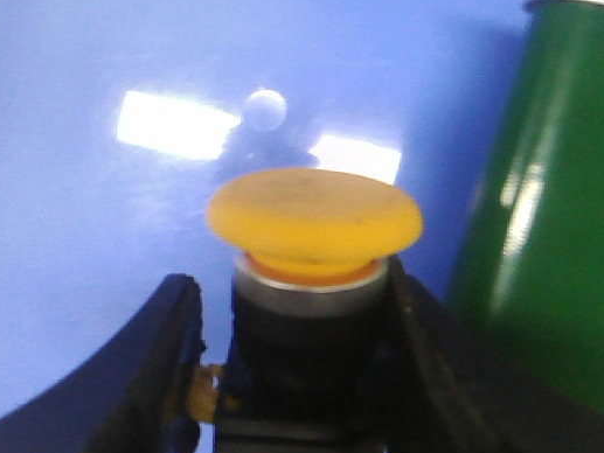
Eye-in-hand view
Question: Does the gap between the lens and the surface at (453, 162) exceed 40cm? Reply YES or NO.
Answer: NO

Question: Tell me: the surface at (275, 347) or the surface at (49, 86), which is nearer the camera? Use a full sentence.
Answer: Measured from the camera, the closer of the surface at (275, 347) and the surface at (49, 86) is the surface at (275, 347).

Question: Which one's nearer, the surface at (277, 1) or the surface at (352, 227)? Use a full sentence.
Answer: Measured from the camera, the closer of the surface at (277, 1) and the surface at (352, 227) is the surface at (352, 227).

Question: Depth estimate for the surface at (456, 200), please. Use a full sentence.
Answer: The estimated depth of the surface at (456, 200) from the camera is 21cm.

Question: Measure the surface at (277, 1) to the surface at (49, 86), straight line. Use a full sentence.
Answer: In the real scene, the surface at (277, 1) and the surface at (49, 86) are separated by 9cm, point to point.

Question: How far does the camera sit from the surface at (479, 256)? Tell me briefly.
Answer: The depth at the surface at (479, 256) is 15cm.

